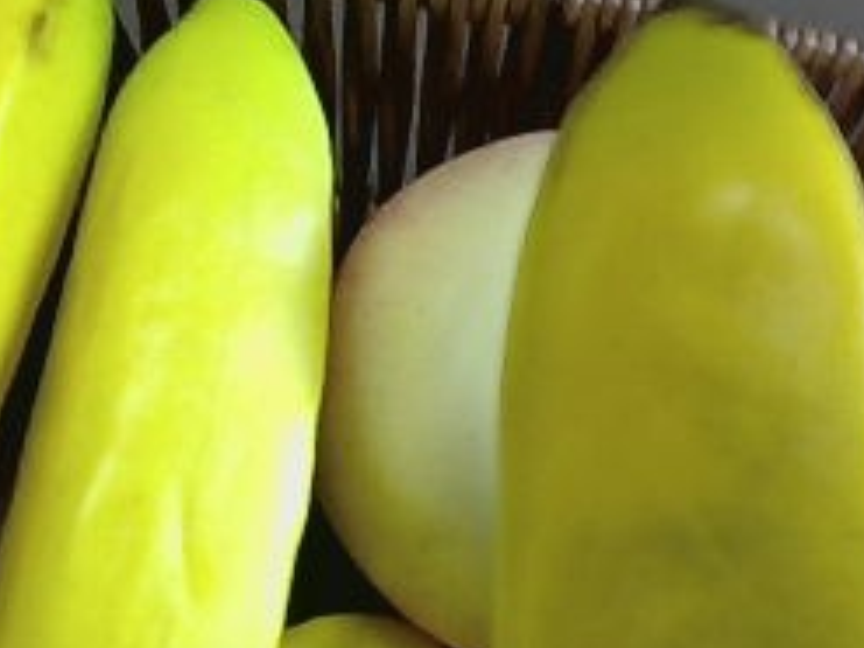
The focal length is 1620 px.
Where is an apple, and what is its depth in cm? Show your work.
Position in the image: (421, 292)
Opposite edges: (394, 604), (449, 159)
Size in the image = √((449 − 394)² + (604 − 159)²) = 448 px
Actual size ≈ 6.5 cm
Distance from the camera = focal length × actual size ÷ size in the image = 1620 × 6.5 ÷ 448 = 23.5 cm
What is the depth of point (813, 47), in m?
0.25
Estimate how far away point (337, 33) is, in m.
0.26
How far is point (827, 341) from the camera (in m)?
0.12
